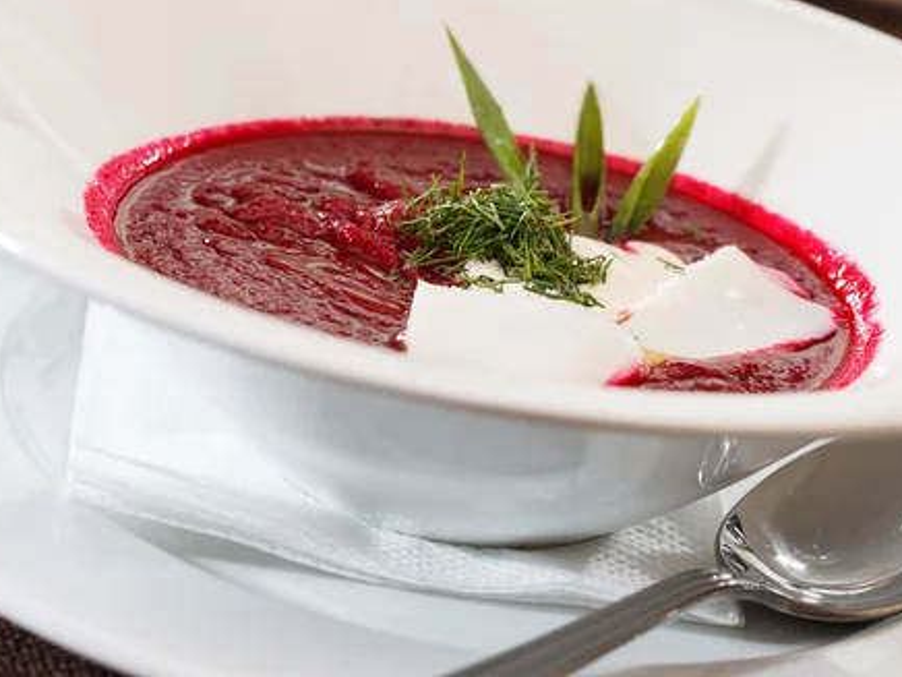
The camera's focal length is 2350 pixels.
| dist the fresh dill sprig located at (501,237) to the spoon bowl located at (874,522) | 9.1 cm. |
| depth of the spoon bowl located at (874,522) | 41.6 cm. |
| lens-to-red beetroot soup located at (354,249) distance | 45.4 cm. |
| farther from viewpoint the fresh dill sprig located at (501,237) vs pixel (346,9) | Pixel (346,9). |
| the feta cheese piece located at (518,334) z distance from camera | 40.5 cm. |
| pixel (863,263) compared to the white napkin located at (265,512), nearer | The white napkin located at (265,512). |
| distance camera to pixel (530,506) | 38.1 cm. |
